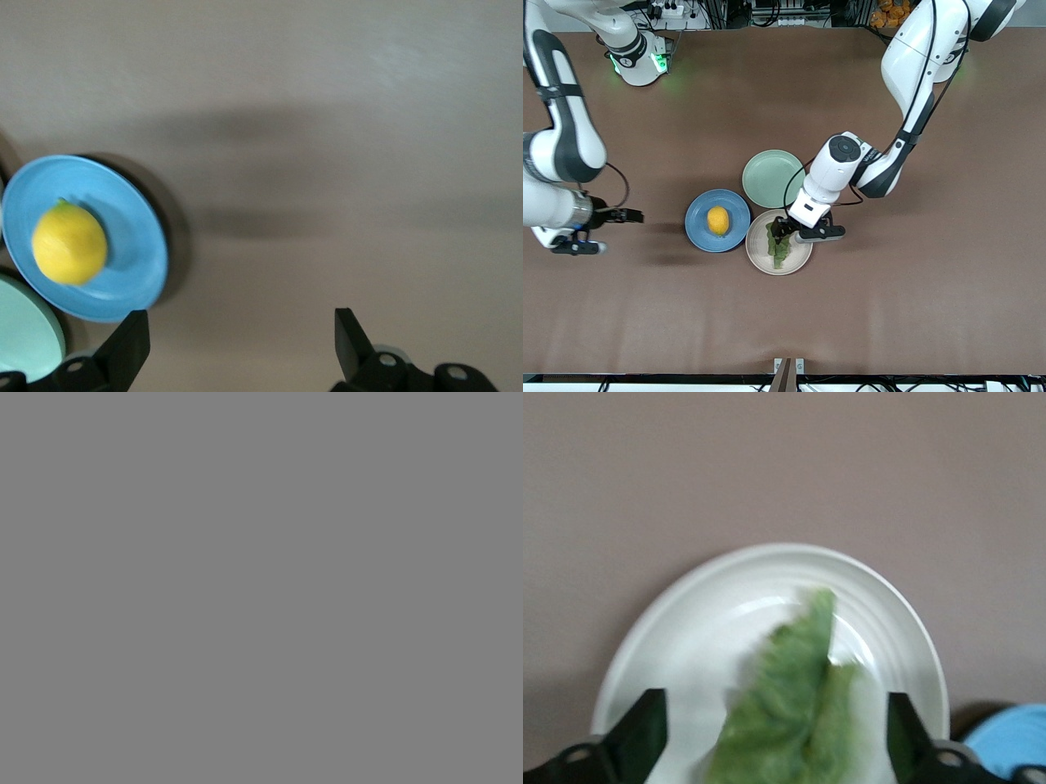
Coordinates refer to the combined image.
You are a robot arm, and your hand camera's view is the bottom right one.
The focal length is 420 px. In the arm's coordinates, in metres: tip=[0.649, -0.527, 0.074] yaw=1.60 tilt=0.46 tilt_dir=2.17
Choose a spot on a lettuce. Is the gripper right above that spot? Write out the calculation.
Lettuce: at (789, 726)
Spot straight below the gripper: (736, 691)
Gap right in the image ≈ 0.026 m
Gap up in the image ≈ -0.019 m
Image right, in the arm's axes = (cos(yaw), sin(yaw)) = (cos(1.60), sin(1.60)) = (-0.029, 1.000)
Image up, in the arm's axes = (-sin(yaw), cos(yaw)) = (-1.000, -0.029)
Move = gap right × image right + gap up × image up = 0.026 × (-0.029, 1.000) + (-0.019) × (-1.000, -0.029) = (0.018, 0.027) m
Goal = tip + move = (0.649, -0.527) + (0.018, 0.027) = (0.667, -0.500) m
Length of the move = √(0.018² + 0.027²) = 0.032 m
Lined up (within 0.02 m)? 0.032 ≥ 0.02, so no
